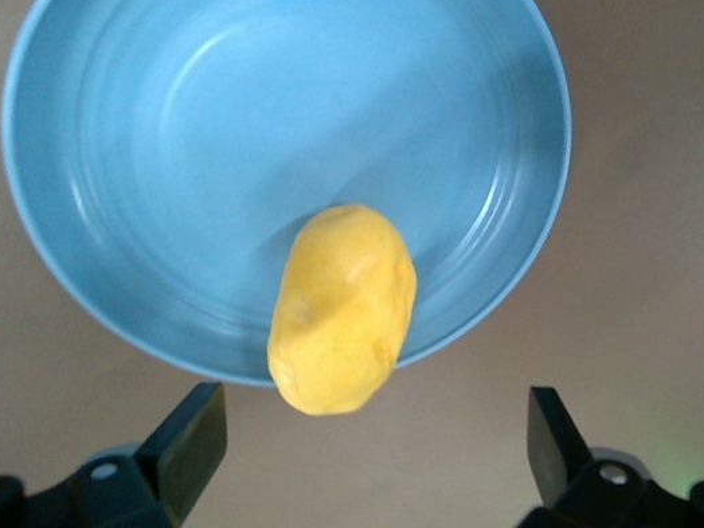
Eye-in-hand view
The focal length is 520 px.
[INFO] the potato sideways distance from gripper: 1.3 cm to the left
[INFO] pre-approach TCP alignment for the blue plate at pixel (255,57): 4.6 cm to the left and 11.0 cm up
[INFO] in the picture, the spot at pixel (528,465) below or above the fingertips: below
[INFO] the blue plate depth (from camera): 18.6 cm
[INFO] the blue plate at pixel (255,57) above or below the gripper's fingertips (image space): above
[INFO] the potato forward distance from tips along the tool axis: 2.3 cm
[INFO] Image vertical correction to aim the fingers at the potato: up
